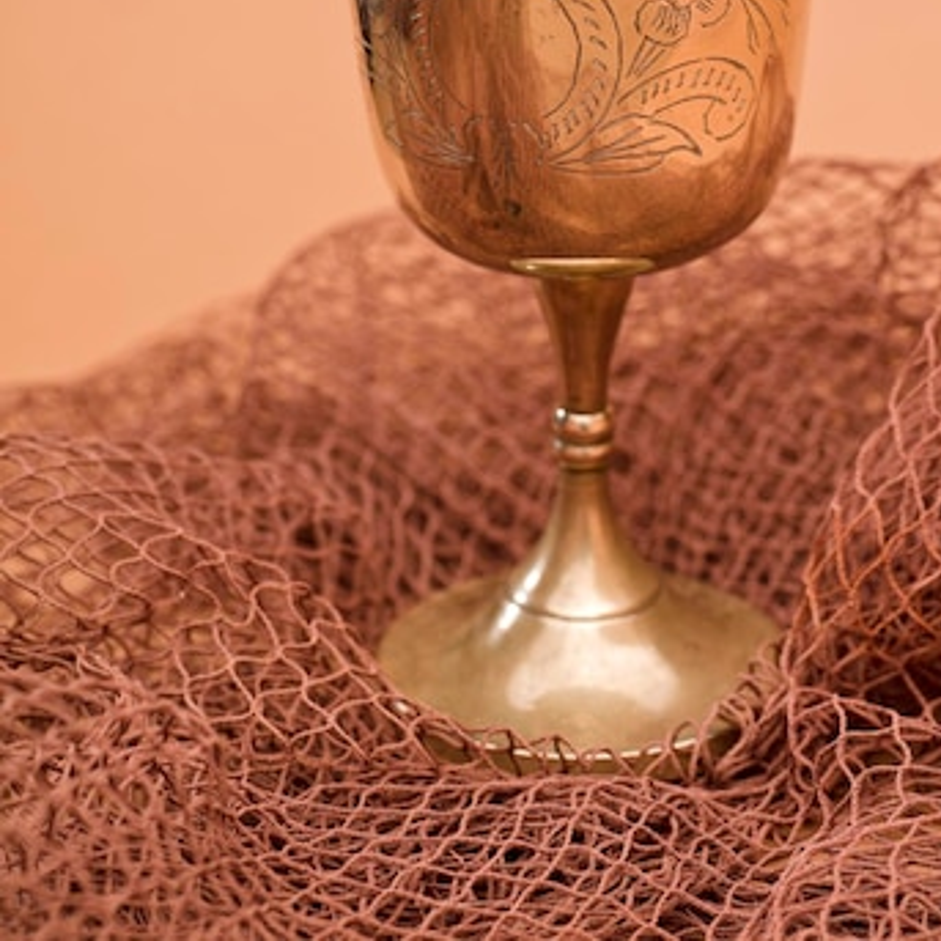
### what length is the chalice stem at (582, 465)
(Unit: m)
approx. 0.048 m

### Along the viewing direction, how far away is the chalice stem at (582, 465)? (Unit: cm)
approx. 55.6 cm

